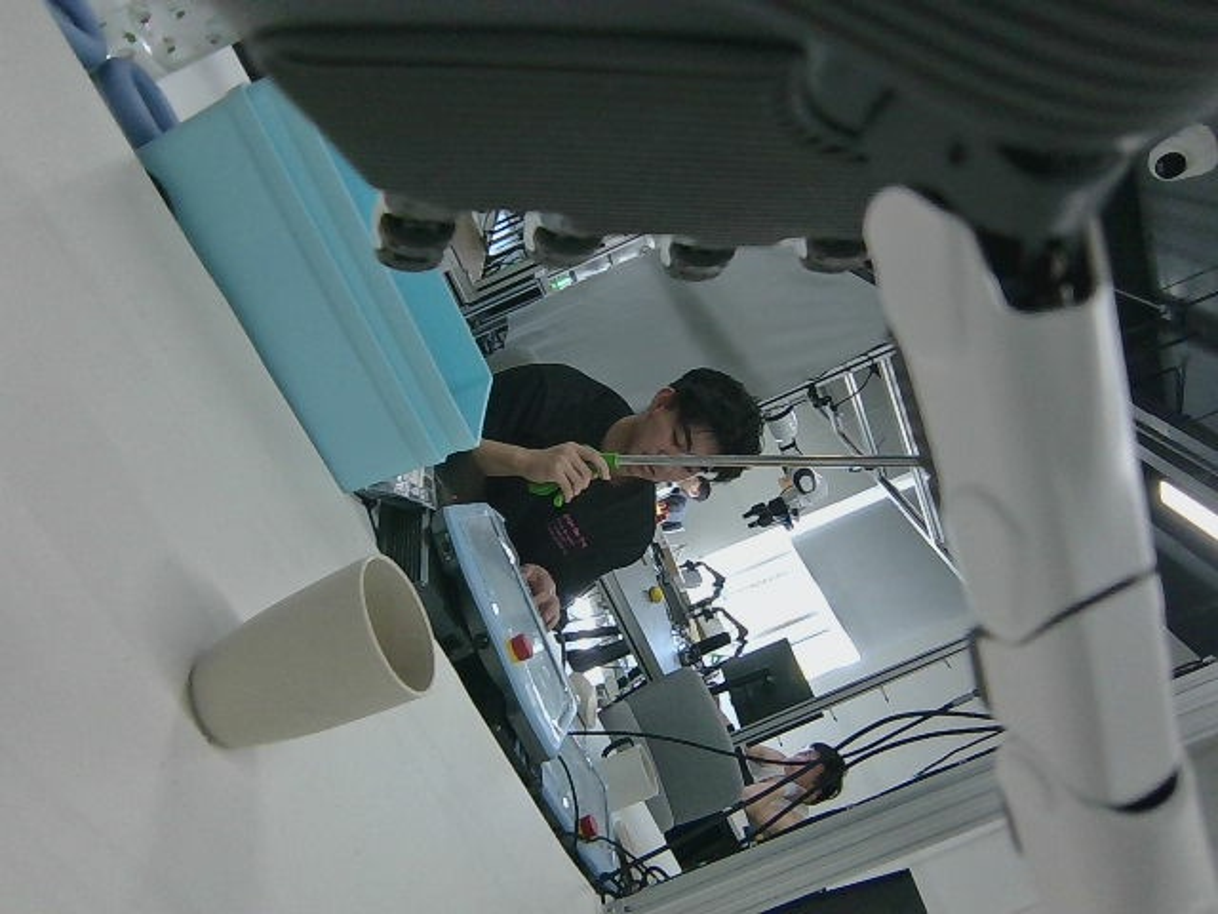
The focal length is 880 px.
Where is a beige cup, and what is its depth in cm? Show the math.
Position in the image: (313, 652)
Endpoints: (283, 598), (334, 725)
Size in the image = √((334 − 283)² + (725 − 598)²) = 137 px
Real size ≈ 6.9 cm
Depth = focal length × real size ÷ size in the image = 880 × 6.9 ÷ 137 = 44.3 cm
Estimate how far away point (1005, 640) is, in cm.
8.7
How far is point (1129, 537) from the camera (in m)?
0.080
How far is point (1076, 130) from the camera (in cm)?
6.4
